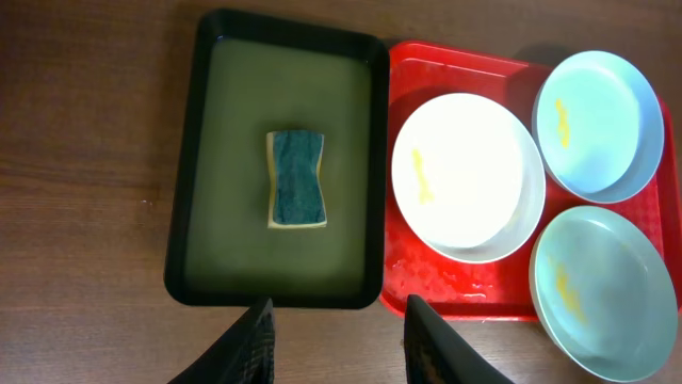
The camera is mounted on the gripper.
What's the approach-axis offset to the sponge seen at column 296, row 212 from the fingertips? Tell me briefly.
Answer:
I'd say 20.7 centimeters.
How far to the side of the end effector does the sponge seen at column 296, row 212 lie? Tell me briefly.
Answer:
My estimate is 4.1 centimeters to the left.
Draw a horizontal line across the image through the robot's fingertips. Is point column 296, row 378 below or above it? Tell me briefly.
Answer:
Point column 296, row 378 appears below the robot's fingertips in the image.
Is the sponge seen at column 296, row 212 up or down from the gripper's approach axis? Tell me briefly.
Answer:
Go down.
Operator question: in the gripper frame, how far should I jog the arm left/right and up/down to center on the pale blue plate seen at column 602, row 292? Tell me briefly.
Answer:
Move 30.9 centimeters to the right and 21.3 centimeters down.
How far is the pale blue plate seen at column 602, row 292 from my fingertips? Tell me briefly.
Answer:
Approximately 44.7 centimeters.
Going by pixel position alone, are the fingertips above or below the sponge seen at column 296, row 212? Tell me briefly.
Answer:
In the photo, the fingertips are below the sponge seen at column 296, row 212.
